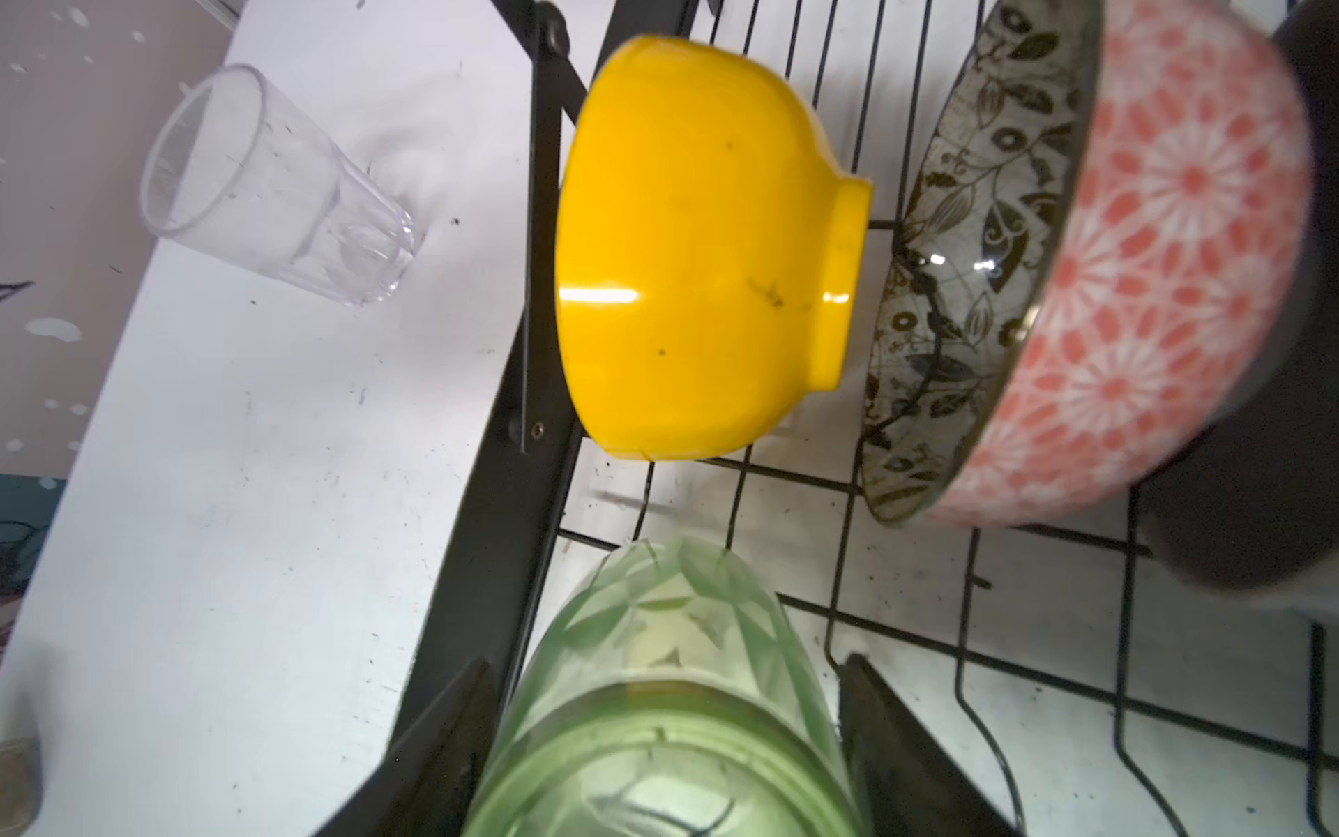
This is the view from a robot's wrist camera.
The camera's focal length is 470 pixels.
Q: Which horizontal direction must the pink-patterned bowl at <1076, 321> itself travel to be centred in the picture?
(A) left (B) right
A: A
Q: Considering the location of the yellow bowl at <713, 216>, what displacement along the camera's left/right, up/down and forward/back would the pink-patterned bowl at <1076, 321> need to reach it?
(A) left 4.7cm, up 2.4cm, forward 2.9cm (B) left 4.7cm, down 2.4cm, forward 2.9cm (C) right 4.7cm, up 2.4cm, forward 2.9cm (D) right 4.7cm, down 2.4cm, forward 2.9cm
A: A
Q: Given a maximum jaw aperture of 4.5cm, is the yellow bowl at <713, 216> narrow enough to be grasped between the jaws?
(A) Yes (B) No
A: B
